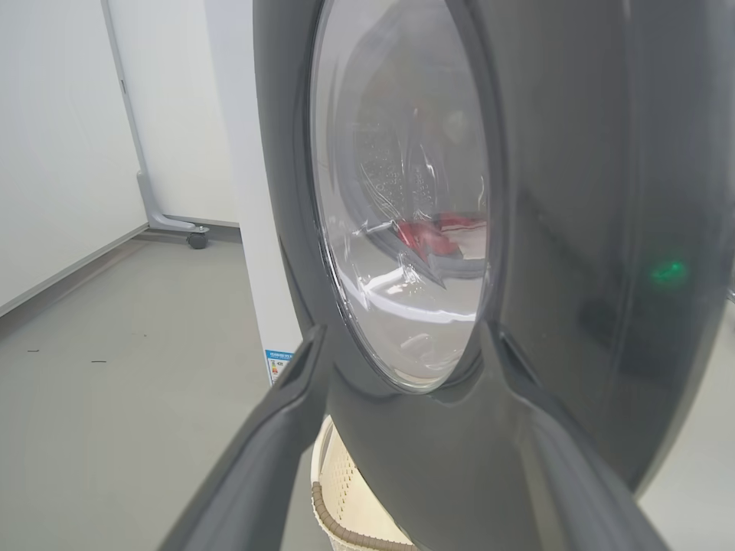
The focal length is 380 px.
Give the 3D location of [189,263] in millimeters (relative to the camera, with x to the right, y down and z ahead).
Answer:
(-482, -32, 1072)

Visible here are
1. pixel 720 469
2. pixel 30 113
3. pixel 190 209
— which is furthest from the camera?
pixel 190 209

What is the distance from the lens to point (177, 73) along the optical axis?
938mm

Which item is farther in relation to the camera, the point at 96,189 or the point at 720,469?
the point at 96,189

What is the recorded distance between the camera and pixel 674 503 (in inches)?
17.79

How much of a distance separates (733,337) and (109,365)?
1.318m

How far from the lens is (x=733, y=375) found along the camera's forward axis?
0.656 m

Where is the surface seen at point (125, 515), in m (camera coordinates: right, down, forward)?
(-0.309, 0.306, 0.480)

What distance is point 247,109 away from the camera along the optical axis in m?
0.409

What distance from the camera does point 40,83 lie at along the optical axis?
2.677 feet

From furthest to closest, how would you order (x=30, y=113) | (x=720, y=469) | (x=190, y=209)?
(x=190, y=209) > (x=30, y=113) > (x=720, y=469)

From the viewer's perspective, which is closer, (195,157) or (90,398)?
(90,398)

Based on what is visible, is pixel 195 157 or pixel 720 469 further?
pixel 195 157

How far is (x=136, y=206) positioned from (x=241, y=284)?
1.293ft

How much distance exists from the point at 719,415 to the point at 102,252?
1.428 m

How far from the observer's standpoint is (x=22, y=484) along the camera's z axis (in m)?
0.513

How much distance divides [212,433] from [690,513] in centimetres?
69.4

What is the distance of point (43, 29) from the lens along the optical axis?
2.633 ft

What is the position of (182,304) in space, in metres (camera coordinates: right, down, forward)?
(-0.422, 0.069, 0.900)

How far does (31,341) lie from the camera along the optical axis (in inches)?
30.77

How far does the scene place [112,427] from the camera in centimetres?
60.1

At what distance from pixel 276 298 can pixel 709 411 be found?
0.752m

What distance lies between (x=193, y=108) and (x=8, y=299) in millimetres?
588
